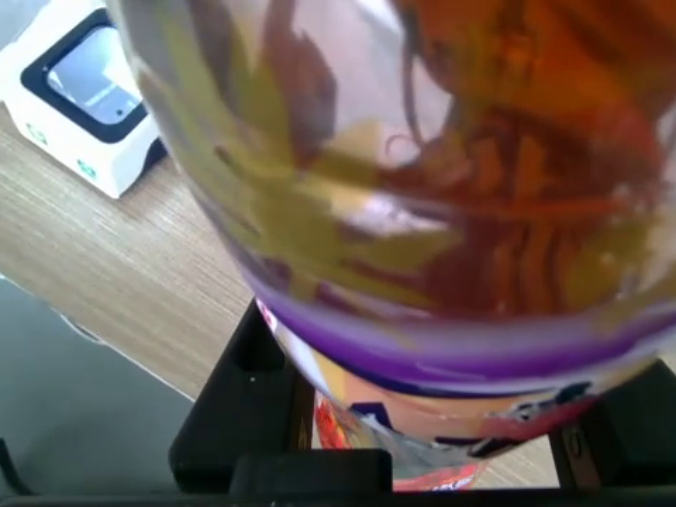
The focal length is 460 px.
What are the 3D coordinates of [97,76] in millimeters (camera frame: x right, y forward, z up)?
(-176, 351, 130)

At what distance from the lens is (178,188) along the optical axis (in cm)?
40.0

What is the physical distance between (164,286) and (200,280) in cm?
2.8

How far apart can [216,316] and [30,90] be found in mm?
207

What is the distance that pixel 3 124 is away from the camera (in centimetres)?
38.6

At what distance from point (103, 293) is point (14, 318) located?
793mm

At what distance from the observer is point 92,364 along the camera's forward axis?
3.244 feet

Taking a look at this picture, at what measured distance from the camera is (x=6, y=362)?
3.157ft

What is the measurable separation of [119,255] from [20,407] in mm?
788

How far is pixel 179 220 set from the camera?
1.290ft

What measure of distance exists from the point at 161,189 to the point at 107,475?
31.65 inches

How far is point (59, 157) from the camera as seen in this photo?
37.6cm

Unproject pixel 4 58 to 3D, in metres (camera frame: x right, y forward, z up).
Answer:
(-0.235, 0.343, 0.138)

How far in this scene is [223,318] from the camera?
0.378 meters

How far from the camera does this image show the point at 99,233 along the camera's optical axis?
376 millimetres

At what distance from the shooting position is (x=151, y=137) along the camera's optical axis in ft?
1.177

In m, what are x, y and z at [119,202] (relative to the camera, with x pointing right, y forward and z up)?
(-0.176, 0.387, 0.042)
